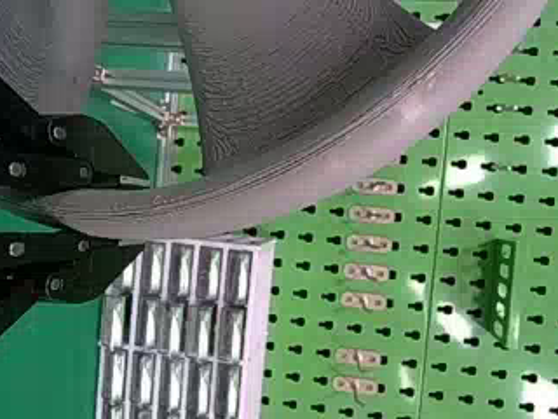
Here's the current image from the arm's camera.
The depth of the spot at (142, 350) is 0.543 meters.
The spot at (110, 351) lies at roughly 0.552 meters from the camera.
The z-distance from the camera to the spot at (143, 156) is 0.641 meters.
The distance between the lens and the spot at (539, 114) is 0.590 meters.
